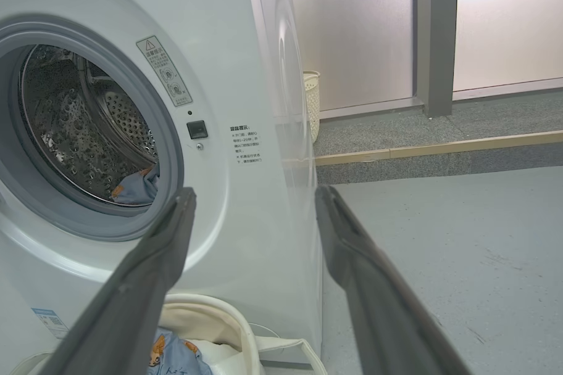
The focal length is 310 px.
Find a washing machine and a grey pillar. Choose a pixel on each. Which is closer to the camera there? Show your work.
Washing machine: at (27, 12), depth ≈ 34.5 cm
Grey pillar: at (428, 71), depth ≈ 106.7 cm
Depths: 34.5 < 106.7
Answer: washing machine
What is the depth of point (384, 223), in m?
0.843
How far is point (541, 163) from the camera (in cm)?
88.7
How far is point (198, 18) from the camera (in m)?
0.296
